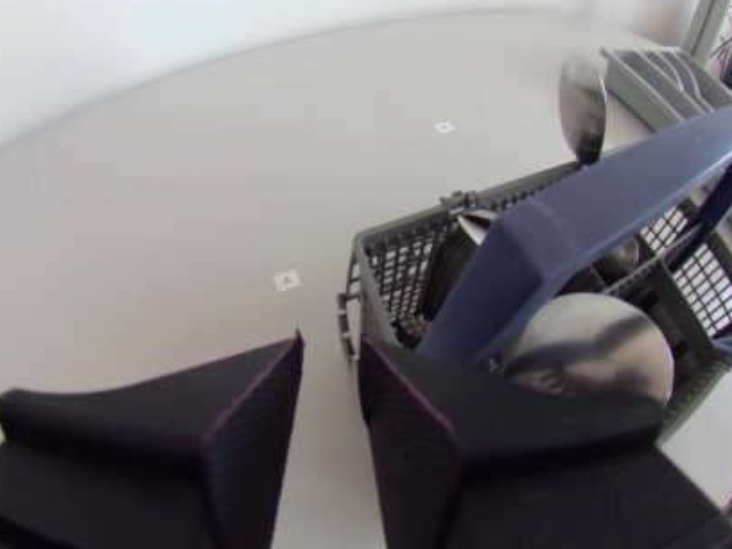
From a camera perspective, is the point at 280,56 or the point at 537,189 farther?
the point at 280,56

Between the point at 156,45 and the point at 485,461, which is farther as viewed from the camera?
the point at 156,45

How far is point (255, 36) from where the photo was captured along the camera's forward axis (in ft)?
1.60

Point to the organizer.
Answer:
(670,76)

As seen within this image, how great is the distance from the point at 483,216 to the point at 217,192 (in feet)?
0.84

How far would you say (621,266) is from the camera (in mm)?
175

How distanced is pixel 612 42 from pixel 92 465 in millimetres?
869

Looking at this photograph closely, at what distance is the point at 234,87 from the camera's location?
0.44m

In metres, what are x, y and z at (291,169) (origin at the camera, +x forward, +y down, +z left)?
(0.363, -0.097, 0.068)

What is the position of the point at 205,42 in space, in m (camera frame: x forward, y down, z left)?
(0.460, -0.317, 0.216)

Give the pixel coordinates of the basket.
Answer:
(705, 287)

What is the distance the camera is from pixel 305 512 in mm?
218

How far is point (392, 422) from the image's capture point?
0.08 meters

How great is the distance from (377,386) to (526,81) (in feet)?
1.68

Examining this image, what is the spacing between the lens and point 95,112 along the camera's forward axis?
42.5cm

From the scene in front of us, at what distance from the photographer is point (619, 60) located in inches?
16.42

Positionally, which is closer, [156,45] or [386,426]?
[386,426]

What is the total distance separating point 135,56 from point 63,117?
13.9 centimetres

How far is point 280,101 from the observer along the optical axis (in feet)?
1.39
